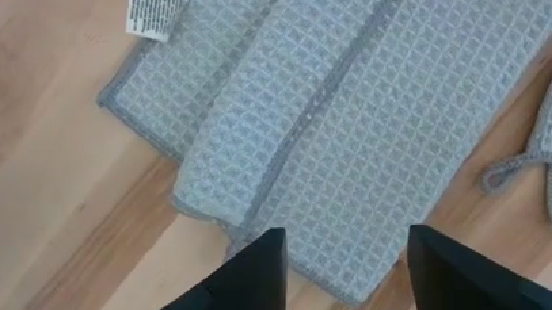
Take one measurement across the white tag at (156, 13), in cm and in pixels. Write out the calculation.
Physical size: about 2.2 cm
Opposite edges: (130, 7), (177, 19)
Apparent size = sqrt((177 - 130)^2 + (19 - 7)^2) = 49 px
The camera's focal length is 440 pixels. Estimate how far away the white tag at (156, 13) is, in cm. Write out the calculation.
Depth = focal length * physical size / apparent size = 440 * 2.2 / 49 = 19.8 cm
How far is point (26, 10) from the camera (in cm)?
21.8
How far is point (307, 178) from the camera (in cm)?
23.3
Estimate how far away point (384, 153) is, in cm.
23.2
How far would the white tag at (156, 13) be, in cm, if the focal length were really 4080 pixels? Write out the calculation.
Depth = focal length * physical size / apparent size = 4080 * 2.2 / 49 = 183.2 cm
